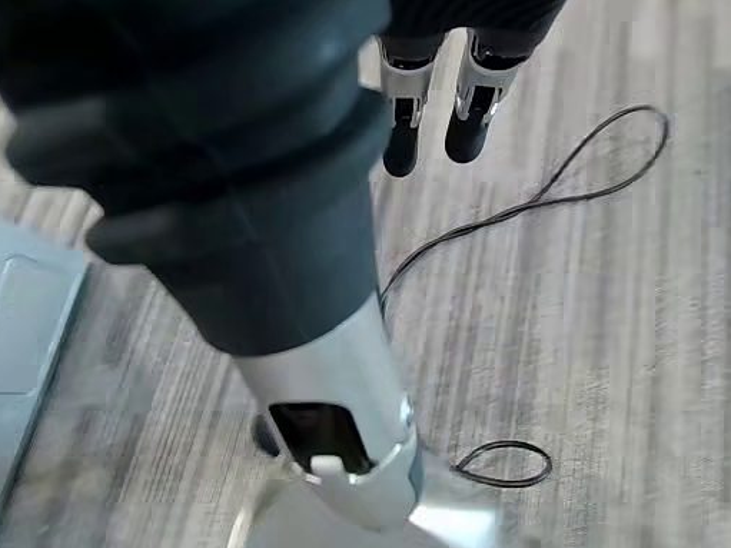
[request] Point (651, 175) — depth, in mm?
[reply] 548mm.
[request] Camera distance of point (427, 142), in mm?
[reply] Its depth is about 591mm.
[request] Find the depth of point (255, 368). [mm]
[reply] Around 74mm.
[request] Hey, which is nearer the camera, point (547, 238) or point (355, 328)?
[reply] Point (355, 328), I think.
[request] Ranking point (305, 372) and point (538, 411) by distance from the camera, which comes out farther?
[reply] Point (538, 411), it's more distant.
